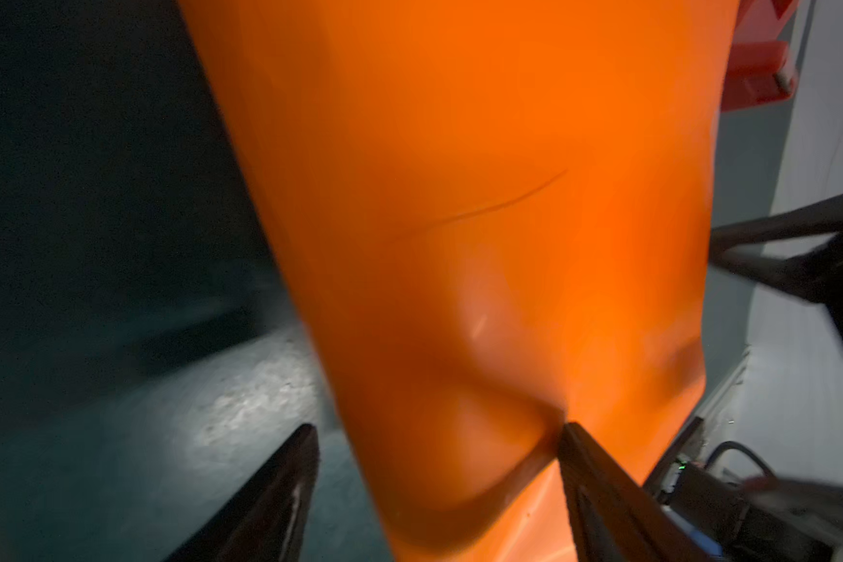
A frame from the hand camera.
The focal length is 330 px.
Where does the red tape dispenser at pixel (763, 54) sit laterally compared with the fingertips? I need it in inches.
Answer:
I'd say 6.9 inches right.
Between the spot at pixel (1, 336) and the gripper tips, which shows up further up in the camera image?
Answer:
The spot at pixel (1, 336) is further up in the camera image.
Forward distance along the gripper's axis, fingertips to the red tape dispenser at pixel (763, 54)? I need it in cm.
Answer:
About 14.0 centimeters, forward only.
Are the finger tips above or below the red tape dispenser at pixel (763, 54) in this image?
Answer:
The finger tips appear below the red tape dispenser at pixel (763, 54) in the image.
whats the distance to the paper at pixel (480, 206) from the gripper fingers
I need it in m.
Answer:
Something like 0.069 meters.
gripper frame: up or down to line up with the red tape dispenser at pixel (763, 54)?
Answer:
It's up in the gripper's frame.
